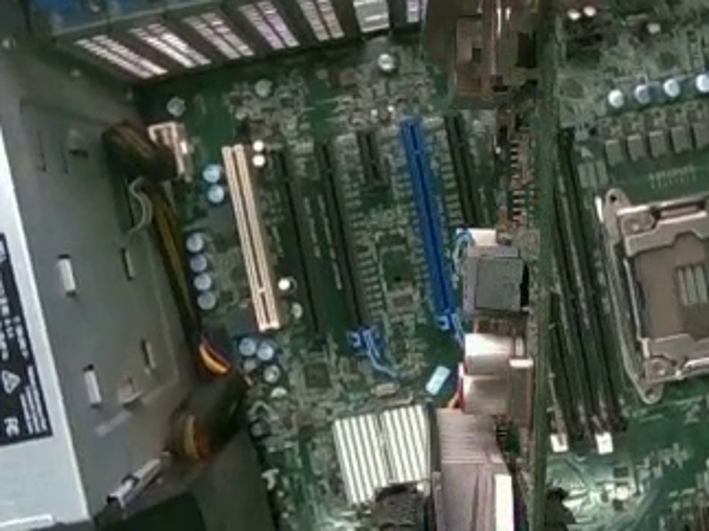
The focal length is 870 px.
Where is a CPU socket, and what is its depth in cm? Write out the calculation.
Pixel: (683, 257)
Endpoints: (675, 200), (706, 373)
Apparent size = √((706 − 675)² + (373 − 200)²) = 176 px
Physical size ≈ 8.2 cm
Depth = focal length × physical size / apparent size = 870 × 8.2 / 176 = 40.5 cm
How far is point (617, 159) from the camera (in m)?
0.398
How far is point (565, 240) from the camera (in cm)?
40.1
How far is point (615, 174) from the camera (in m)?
0.402
